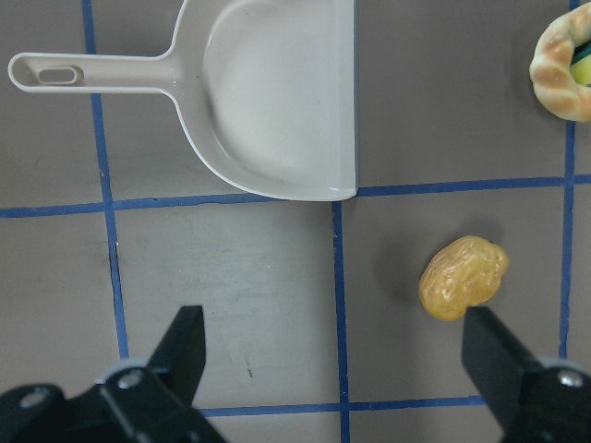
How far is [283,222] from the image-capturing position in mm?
455

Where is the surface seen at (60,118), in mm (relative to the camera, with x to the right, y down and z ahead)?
(-248, -106, 442)

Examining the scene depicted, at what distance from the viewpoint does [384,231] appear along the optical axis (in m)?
0.453

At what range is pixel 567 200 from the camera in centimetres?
44.8

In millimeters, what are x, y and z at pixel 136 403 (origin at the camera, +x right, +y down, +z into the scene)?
(-35, 40, 92)

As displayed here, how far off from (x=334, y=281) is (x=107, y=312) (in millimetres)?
244

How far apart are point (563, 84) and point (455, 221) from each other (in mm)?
167

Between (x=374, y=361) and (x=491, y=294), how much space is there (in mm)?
140

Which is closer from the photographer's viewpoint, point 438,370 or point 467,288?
point 467,288

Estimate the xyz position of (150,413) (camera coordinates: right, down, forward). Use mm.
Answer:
(-31, 41, 89)

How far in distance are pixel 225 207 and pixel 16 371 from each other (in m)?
0.285

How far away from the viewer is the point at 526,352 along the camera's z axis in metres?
0.113

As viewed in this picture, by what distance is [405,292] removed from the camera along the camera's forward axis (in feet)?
1.497

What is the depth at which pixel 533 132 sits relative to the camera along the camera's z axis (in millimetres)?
446

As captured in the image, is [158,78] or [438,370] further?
[438,370]

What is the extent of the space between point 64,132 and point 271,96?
21.8 cm

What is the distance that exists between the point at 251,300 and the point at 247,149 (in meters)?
0.162

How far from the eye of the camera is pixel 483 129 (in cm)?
44.5

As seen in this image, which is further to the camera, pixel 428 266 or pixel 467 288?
pixel 428 266

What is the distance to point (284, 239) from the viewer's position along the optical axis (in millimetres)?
456

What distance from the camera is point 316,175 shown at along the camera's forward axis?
45.2cm
